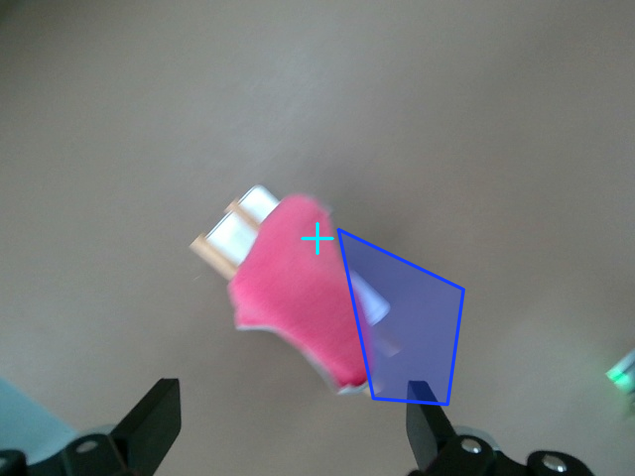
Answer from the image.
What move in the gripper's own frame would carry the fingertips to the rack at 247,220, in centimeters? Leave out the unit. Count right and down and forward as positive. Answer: [-8.6, -6.1, 34.4]
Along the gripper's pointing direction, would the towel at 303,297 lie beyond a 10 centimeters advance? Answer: yes
